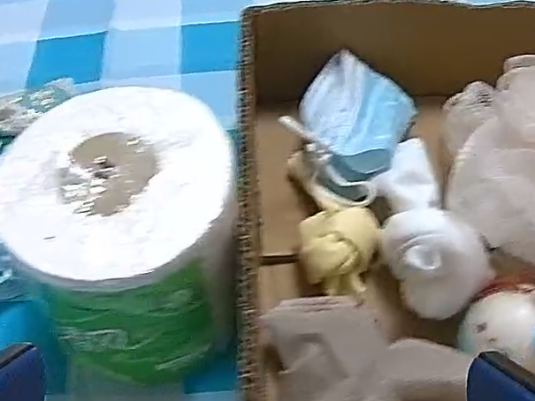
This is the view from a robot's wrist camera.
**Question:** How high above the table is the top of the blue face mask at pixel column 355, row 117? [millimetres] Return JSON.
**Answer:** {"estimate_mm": 58}

